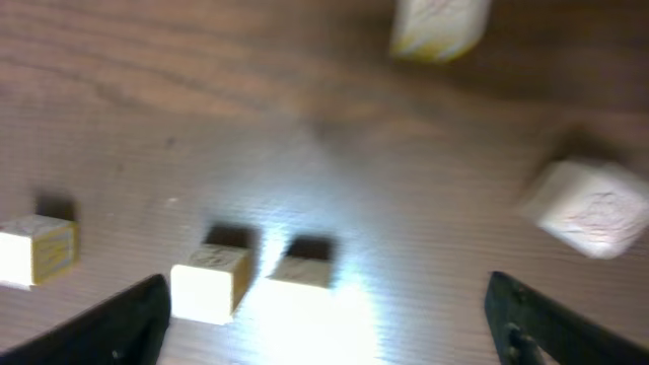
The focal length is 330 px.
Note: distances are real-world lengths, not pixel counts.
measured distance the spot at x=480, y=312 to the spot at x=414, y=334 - 0.038 m
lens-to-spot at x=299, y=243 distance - 0.189 m
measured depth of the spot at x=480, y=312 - 0.181 m
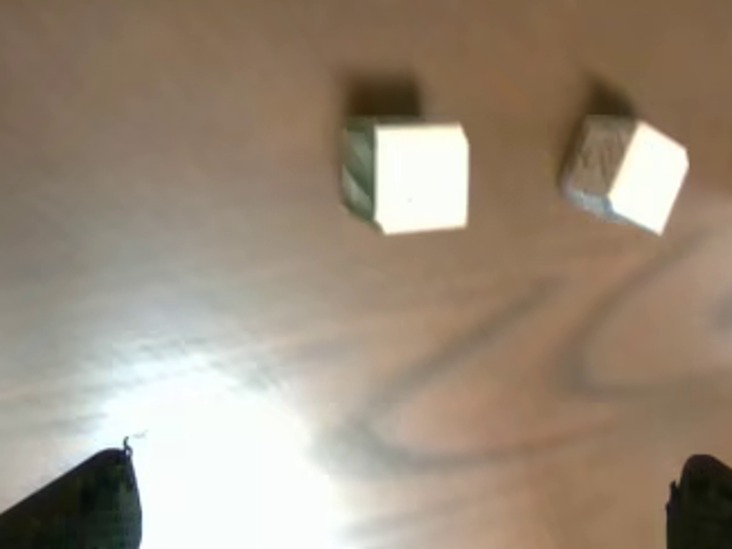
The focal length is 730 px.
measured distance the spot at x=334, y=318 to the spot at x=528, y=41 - 0.123 m
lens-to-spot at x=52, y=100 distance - 0.207 m
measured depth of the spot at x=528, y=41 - 0.261 m
